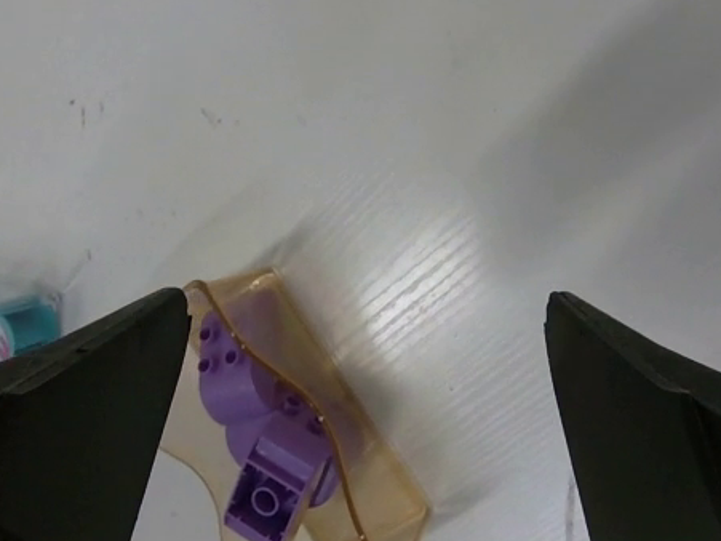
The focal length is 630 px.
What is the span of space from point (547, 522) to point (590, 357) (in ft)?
0.712

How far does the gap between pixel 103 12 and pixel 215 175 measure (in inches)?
4.53

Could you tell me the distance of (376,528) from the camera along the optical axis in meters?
0.336

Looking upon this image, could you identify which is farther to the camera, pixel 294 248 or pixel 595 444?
pixel 294 248

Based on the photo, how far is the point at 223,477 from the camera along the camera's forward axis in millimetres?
368

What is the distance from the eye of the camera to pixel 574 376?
0.415ft

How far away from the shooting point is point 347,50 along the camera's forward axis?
29.8 centimetres

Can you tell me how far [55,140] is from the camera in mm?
373

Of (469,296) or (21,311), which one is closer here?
(469,296)

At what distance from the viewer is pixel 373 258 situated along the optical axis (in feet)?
1.021

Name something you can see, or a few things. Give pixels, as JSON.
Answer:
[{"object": "clear bin", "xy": [15, 319]}]

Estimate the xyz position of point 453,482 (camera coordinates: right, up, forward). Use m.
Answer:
(0.046, -0.104, 0.316)

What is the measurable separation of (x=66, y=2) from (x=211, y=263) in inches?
6.83

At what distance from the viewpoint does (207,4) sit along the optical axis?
32.1 centimetres

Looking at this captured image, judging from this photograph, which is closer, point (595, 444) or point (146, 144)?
point (595, 444)

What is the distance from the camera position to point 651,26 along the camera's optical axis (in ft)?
0.815

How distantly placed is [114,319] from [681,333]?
23.4 cm

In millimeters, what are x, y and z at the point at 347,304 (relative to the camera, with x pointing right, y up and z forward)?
(-6, -17, 321)
